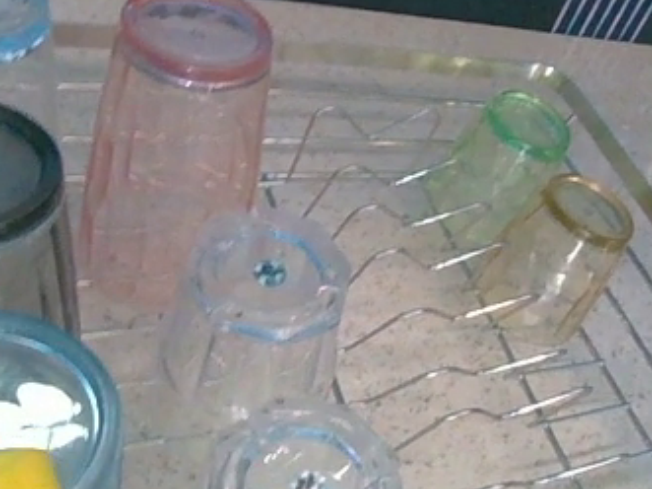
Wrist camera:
depth of pixel [454, 407] (cm):
42.6
shallower of pixel [556, 259] and pixel [471, 282]:
pixel [556, 259]
nearer to lens (pixel [387, 10] / pixel [190, 371]):
pixel [190, 371]
measured depth of pixel [241, 312] (cm):
29.0
pixel [426, 10] observed depth (cm):
70.9
real distance pixel [190, 371] to pixel [454, 407] (cm):
17.1
